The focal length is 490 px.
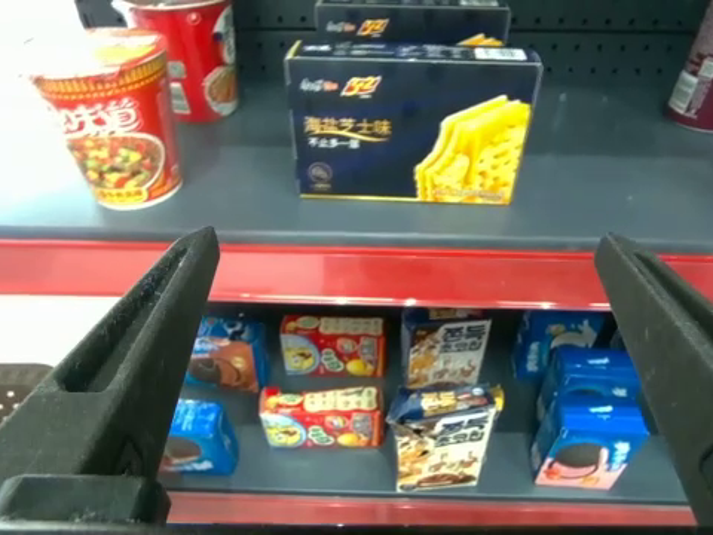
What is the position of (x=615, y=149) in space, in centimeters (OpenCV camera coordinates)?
(21.4, -9.7, 39.1)

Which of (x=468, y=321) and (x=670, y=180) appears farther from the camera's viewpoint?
(x=468, y=321)

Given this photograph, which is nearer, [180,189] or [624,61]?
[180,189]

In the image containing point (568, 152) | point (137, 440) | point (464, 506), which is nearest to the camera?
point (137, 440)

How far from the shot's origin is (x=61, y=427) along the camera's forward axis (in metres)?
0.070

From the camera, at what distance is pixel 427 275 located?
0.984 feet

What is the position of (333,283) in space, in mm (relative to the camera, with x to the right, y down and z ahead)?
(-14, 10, 305)

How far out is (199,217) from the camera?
31.9 cm

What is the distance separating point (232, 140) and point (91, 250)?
0.492ft

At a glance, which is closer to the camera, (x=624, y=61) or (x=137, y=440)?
(x=137, y=440)

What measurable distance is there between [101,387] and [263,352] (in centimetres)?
57.6

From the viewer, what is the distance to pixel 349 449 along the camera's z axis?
0.597m

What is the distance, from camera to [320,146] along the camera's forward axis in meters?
0.313

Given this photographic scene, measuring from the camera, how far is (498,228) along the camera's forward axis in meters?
0.310

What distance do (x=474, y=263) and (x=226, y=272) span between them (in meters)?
0.155

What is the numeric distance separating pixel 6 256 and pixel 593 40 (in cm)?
53.0

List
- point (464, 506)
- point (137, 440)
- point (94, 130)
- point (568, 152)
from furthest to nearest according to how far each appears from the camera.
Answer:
1. point (464, 506)
2. point (568, 152)
3. point (94, 130)
4. point (137, 440)

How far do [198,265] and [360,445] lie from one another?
534 mm

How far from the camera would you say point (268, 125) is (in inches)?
16.87

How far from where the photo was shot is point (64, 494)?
60 millimetres

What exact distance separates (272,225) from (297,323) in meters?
0.338

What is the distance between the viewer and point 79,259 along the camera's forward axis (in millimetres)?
316

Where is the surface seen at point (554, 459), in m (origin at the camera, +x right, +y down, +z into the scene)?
(0.219, 0.212, 0.522)
